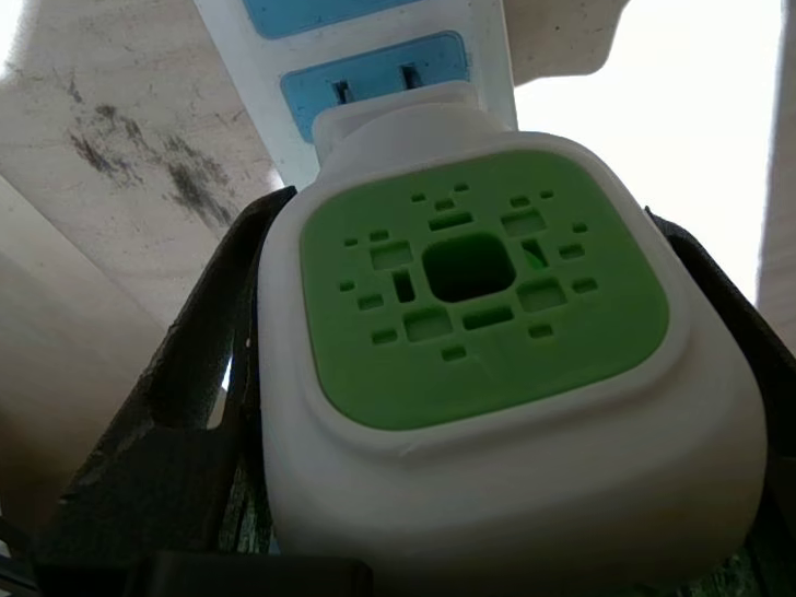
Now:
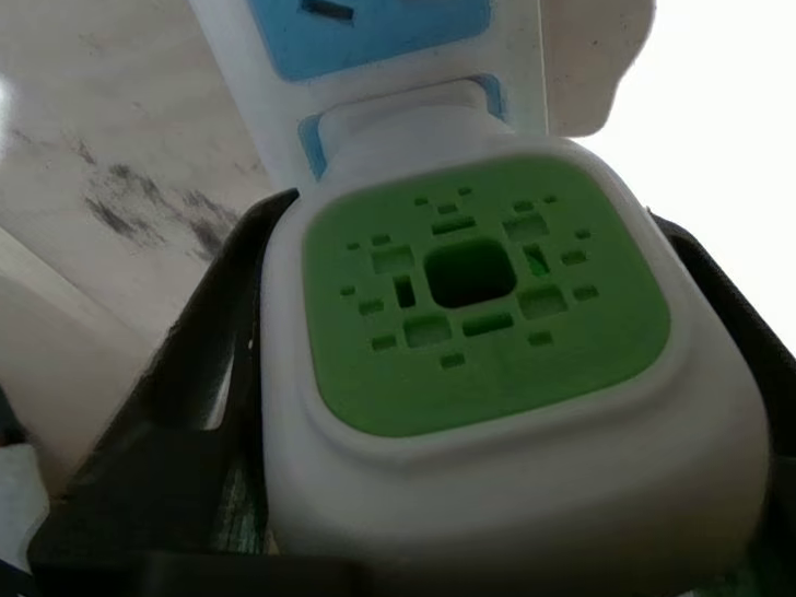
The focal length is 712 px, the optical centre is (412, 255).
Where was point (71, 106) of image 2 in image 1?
[65, 44]
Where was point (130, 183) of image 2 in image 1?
[115, 124]
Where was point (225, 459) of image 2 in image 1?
on the gripper
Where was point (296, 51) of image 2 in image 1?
[274, 11]
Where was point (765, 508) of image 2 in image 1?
on the gripper
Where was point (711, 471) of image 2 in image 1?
on the gripper
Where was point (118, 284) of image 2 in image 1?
[94, 221]
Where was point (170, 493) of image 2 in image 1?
on the gripper
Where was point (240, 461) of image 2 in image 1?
on the gripper
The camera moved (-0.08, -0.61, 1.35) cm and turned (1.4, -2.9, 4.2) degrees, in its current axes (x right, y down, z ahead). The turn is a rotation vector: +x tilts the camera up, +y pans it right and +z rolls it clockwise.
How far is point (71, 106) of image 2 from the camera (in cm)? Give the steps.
Match in image 1: (65, 44)
Lens distortion: small
With the camera's turn undone = (65, 44) rotated by (-1.4, 2.9, -4.2) degrees = (97, 91)
Parallax in x = 97 − 71 = 26 px
Pixels from centre = 97 − 412 = -315 px
Depth = (focal length × move right − pixels from centre × move ahead) / parallax = (712 × (-0.08) − (-315) × 1.35) / 26 = (-56.96 − (-425.25)) / 26 = 368.29 / 26 = 14.2 cm
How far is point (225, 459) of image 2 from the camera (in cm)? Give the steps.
Match in image 1: it moves with the camera, so can't triangulate
Estimated depth ≈ 7.7 cm
